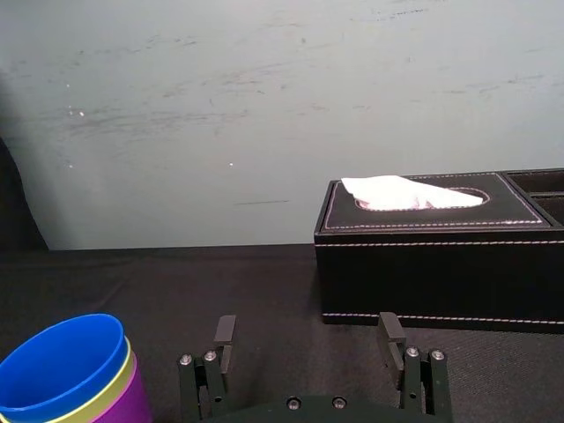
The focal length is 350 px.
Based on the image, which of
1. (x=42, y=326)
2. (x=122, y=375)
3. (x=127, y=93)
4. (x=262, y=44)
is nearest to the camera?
(x=122, y=375)

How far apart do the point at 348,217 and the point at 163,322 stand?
0.715 feet

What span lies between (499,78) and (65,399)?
66.4cm

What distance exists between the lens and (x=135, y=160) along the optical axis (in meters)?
0.761

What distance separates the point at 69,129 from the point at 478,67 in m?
0.815

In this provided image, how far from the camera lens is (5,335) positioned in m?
0.373

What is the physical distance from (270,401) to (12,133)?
885mm

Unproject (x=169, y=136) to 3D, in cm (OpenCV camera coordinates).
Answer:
(-24.0, -16.8, 71.7)

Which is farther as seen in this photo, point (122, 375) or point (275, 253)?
point (275, 253)

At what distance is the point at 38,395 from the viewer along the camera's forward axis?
0.632ft

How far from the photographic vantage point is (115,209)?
831mm

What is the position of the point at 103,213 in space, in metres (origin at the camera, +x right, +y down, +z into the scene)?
(-0.445, -0.008, 0.845)

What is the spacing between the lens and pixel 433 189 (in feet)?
0.999

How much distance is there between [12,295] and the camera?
17.58 inches

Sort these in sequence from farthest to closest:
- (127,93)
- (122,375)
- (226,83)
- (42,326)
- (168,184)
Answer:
1. (168,184)
2. (127,93)
3. (226,83)
4. (42,326)
5. (122,375)

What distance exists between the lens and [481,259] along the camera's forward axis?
258mm

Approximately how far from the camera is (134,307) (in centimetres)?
38.5

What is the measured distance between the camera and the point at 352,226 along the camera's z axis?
28.5 centimetres

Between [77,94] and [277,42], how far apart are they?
0.442 m

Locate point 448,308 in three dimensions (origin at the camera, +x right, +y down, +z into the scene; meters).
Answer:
(0.135, 0.076, 0.286)

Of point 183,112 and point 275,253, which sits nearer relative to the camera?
point 275,253

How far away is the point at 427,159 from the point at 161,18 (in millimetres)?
544

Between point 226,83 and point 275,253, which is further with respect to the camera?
point 226,83
